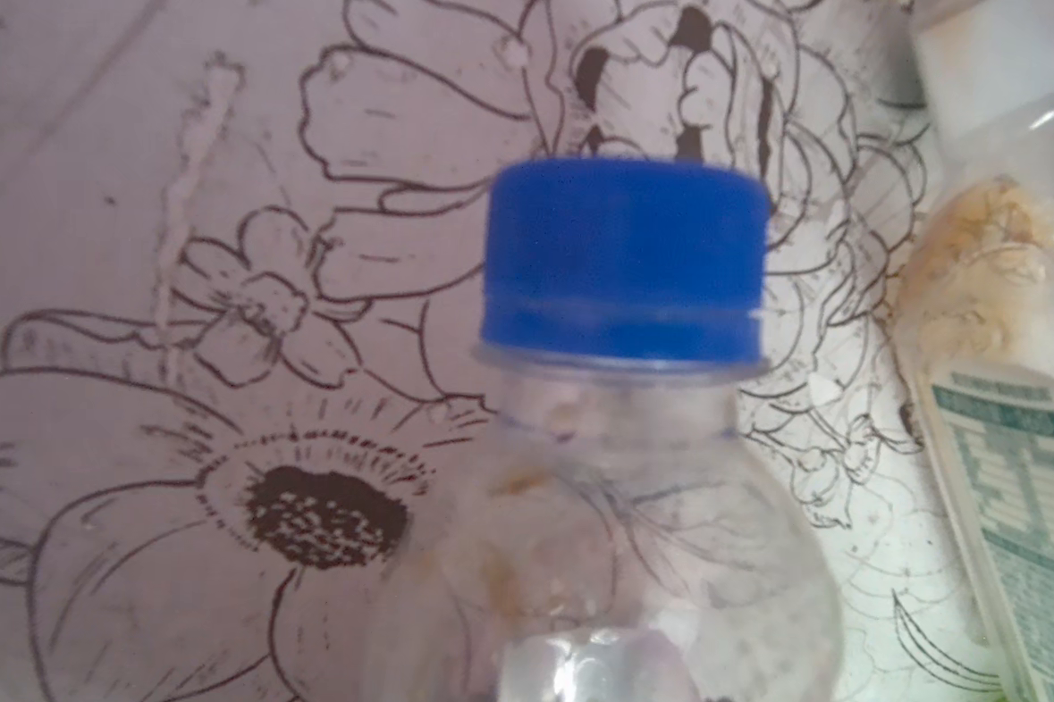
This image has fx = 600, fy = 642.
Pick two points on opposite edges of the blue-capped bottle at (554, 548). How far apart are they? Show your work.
True size ≈ 8.1 cm
Edge pixels: (401, 548), (819, 548)
Size in pixels = 819 − 401 = 418 px
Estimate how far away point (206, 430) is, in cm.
8.5
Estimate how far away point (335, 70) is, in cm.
8.3
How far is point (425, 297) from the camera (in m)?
0.09
